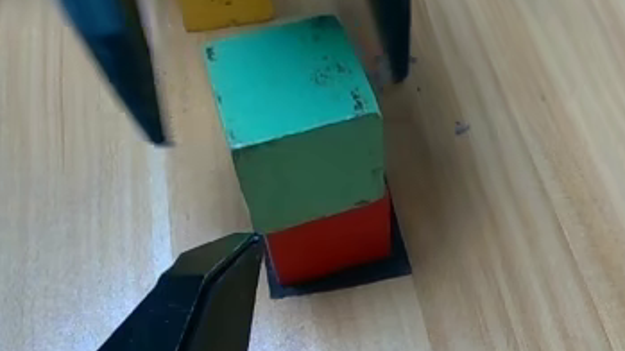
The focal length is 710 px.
What depth would a depth sensor at the camera report for the green block at pixel (298, 110)? Tell me briefly.
Estimated at 6.9 inches.

What depth would a depth sensor at the camera report for the red block at pixel (353, 237)? Tell me briefly.
Estimated at 8.8 inches.

would the green block at pixel (298, 110) be more than 0.63 inches across
yes

What is the longest measurement of the green block at pixel (298, 110)? Tell me briefly.
Looks like 2.1 inches.

Now find how far the green block at pixel (298, 110) is from the red block at pixel (353, 237). Tell me briefly.
About 2.3 inches, straight-line.

